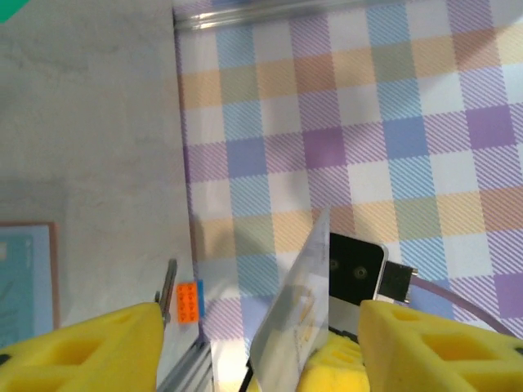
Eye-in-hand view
### In the camera image, the small orange block at <185, 290> is present on which side of the teal credit card at <17, 300>: left or right?
right

### Suppose the teal credit card at <17, 300> leans over sideways onto the small orange block at <185, 290>. Which side of the teal credit card at <17, 300> should be propped, left or right, camera's view?
right

